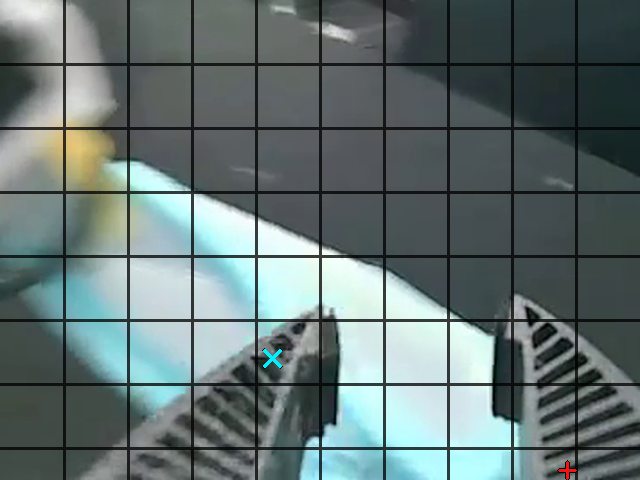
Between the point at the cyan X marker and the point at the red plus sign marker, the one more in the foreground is the point at the red plus sign marker.
